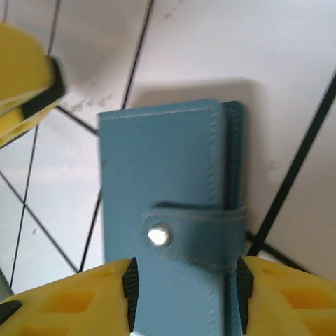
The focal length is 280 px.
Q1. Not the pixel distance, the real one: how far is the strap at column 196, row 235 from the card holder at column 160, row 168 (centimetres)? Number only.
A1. 3.1

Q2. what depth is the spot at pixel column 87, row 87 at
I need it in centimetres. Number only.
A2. 18.3

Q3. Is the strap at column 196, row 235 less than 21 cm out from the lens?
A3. Yes

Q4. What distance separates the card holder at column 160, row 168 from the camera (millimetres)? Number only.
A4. 117

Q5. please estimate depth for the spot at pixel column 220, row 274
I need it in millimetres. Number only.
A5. 102

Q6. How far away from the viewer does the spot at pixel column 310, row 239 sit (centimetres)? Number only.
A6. 9.5

